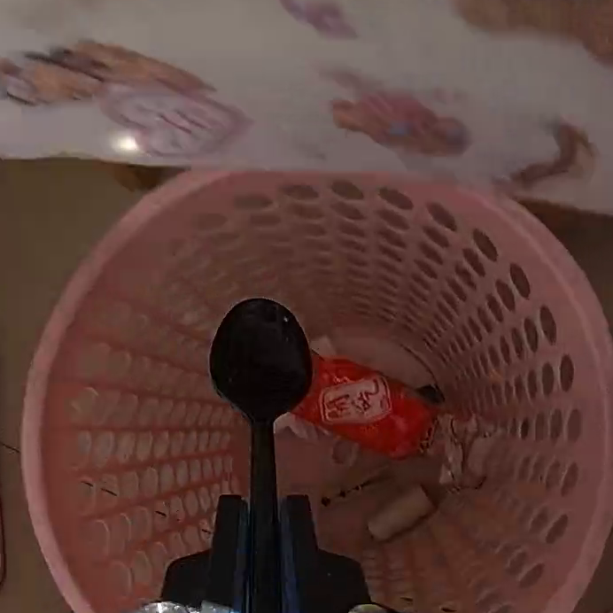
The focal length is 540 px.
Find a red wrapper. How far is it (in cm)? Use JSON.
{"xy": [365, 408], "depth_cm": 37.7}
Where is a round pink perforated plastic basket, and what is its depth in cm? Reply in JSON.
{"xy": [555, 342], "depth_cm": 20.0}
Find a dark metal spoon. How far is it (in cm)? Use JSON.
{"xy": [260, 360], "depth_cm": 15.8}
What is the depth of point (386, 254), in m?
0.277
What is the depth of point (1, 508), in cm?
47.1
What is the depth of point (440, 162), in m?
0.091
